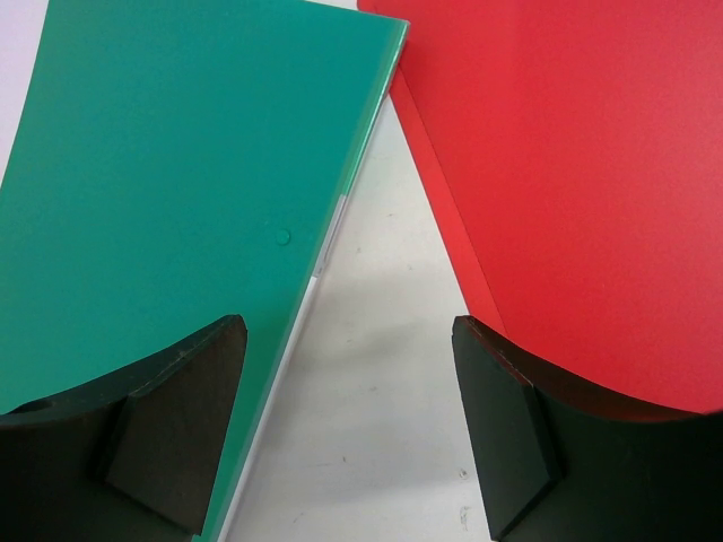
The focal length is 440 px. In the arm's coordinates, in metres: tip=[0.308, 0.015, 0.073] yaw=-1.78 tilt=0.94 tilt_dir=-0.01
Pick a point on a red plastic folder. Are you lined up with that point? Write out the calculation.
Red plastic folder: pixel (563, 121)
Going straight down, the gripper lands at: (394, 313)
Error right in the picture ≈ 0.080 m
Error up in the picture ≈ 0.086 m
Picture right, in the arm's axes = (cos(yaw), sin(yaw)) = (cos(-1.78), sin(-1.78)) = (-0.208, -0.978)
Picture up, in the arm's axes = (-sin(yaw), cos(yaw)) = (0.978, -0.208)
Move = error right · picture right + error up · picture up = 0.080 · (-0.208, -0.978) + 0.086 · (0.978, -0.208) = (0.067, -0.096) m
Goal = tip + move = (0.308, 0.015) + (0.067, -0.096) = (0.375, -0.081) m
Distance to move = √(0.067² + (-0.096)²) = 0.117 m
Lined up (within 0.02 m)? 0.117 ≥ 0.02, so no
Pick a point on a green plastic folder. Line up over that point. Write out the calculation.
Green plastic folder: pixel (192, 138)
Going straight down, the gripper lands at: (394, 313)
Error right in the picture ≈ -0.105 m
Error up in the picture ≈ 0.093 m
Picture right, in the arm's axes = (cos(yaw), sin(yaw)) = (cos(-1.78), sin(-1.78)) = (-0.208, -0.978)
Picture up, in the arm's axes = (-sin(yaw), cos(yaw)) = (0.978, -0.208)
Move = error right · picture right + error up · picture up = -0.105 · (-0.208, -0.978) + 0.093 · (0.978, -0.208) = (0.113, 0.083) m
Goal = tip + move = (0.308, 0.015) + (0.113, 0.083) = (0.421, 0.098) m
Distance to move = √(0.113² + 0.083²) = 0.140 m
Lined up before the move (within 0.02 m)? 0.140 ≥ 0.02, so no
